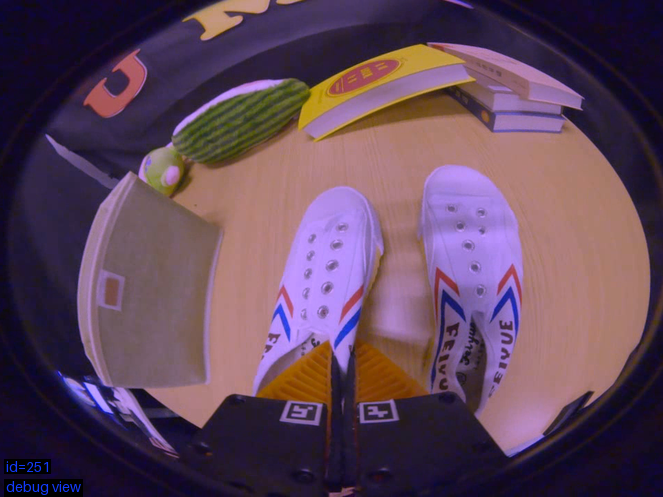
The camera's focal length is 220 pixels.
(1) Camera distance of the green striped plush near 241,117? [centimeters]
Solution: I'd estimate 27.2 centimetres.
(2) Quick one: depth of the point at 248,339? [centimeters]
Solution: 22.2 centimetres, roughly.
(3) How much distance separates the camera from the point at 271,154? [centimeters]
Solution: Estimated at 34.5 centimetres.
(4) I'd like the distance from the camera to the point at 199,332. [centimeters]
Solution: Maybe 23.8 centimetres.
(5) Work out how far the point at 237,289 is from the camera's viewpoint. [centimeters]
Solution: Close to 25.3 centimetres.
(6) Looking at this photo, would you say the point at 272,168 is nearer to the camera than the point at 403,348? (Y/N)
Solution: N.
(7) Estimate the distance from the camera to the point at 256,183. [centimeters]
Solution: Depth: 31.9 centimetres.
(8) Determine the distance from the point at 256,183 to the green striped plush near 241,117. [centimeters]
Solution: About 13.6 centimetres.
